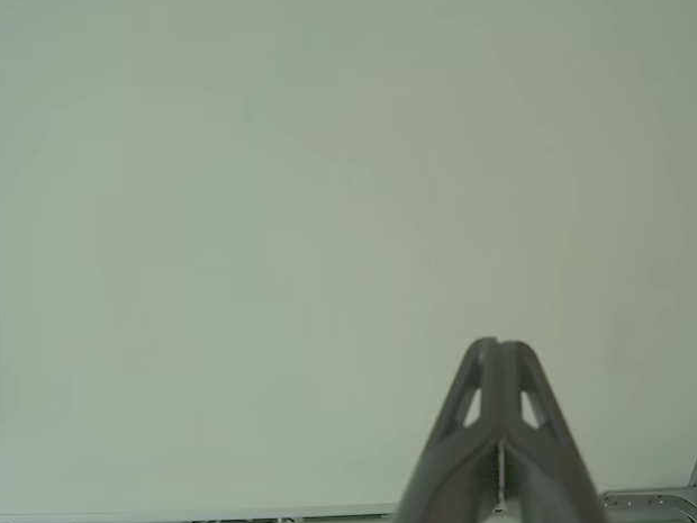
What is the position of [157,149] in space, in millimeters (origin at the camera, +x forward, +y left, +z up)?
(659, 197, 118)

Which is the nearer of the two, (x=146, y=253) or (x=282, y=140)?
(x=282, y=140)

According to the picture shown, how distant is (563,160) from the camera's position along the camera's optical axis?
0.60 m

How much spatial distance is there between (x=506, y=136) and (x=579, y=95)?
90 millimetres

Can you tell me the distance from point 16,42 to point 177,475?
598 millimetres

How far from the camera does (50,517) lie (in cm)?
95.7

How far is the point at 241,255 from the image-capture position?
2.324 feet

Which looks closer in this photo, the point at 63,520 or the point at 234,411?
the point at 234,411

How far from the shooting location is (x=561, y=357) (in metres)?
0.72

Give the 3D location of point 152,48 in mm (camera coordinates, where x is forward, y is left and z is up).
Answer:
(615, 187, 208)

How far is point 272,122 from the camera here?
0.63 meters

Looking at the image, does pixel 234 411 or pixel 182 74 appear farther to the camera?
pixel 234 411

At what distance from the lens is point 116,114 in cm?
64.8

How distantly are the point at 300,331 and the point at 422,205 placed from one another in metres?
0.24

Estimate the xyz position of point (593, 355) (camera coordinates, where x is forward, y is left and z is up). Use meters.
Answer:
(0.716, -0.339, -0.131)

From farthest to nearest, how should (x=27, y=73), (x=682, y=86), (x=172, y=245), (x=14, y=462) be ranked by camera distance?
(x=14, y=462) > (x=172, y=245) > (x=27, y=73) > (x=682, y=86)

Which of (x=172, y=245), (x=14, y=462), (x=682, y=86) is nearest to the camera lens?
(x=682, y=86)

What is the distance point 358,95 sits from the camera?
0.61 m

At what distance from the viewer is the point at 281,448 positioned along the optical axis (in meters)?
0.84

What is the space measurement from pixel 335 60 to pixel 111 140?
0.25m

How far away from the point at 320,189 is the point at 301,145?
0.169 ft

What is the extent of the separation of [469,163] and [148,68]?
0.34 m

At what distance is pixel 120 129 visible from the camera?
655mm
